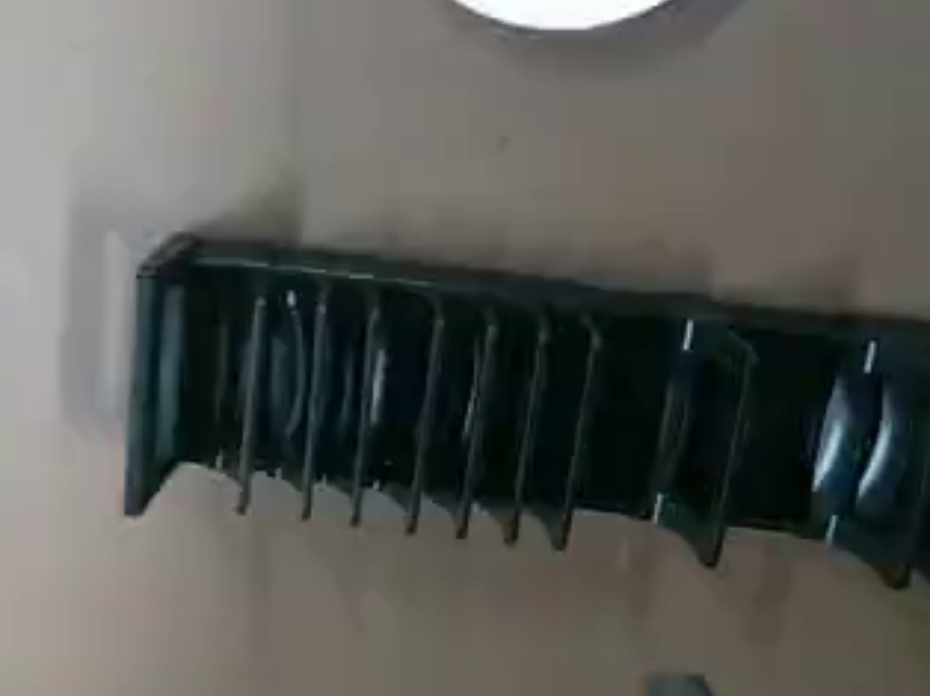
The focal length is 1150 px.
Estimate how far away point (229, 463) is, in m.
0.582
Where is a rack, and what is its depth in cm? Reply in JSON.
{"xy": [564, 430], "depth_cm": 56.2}
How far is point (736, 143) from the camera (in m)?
0.555
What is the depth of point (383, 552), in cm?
61.4
